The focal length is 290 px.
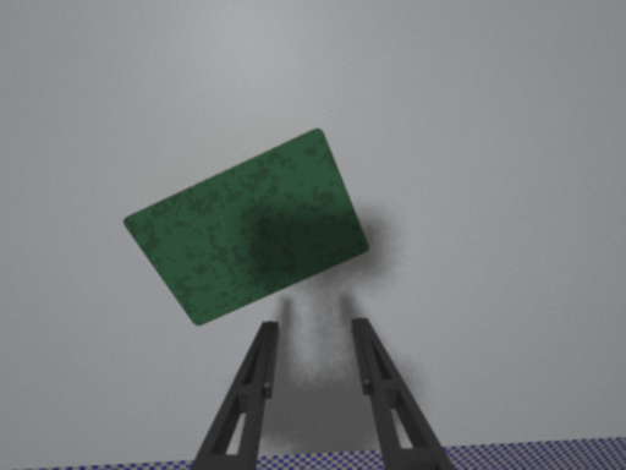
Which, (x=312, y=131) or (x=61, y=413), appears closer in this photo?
(x=312, y=131)

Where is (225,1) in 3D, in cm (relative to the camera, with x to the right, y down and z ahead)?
(-3.5, -9.4, 11.6)

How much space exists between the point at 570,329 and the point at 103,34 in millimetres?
299

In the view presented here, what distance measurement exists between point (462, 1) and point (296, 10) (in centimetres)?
7.2

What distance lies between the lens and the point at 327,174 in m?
0.12

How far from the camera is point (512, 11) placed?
0.418 ft

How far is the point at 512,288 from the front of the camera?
0.17 metres

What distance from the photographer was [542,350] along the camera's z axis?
0.19 metres

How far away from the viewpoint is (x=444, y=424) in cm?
20.4

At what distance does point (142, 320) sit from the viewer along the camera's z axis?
0.16 m

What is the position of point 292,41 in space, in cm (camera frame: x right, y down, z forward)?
(-0.9, -8.3, 12.3)

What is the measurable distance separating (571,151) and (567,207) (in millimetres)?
31

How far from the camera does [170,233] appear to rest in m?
0.12

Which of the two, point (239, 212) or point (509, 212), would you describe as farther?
point (509, 212)

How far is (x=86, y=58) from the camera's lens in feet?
0.39

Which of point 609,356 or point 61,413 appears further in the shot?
point 609,356

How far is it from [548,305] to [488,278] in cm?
4.9
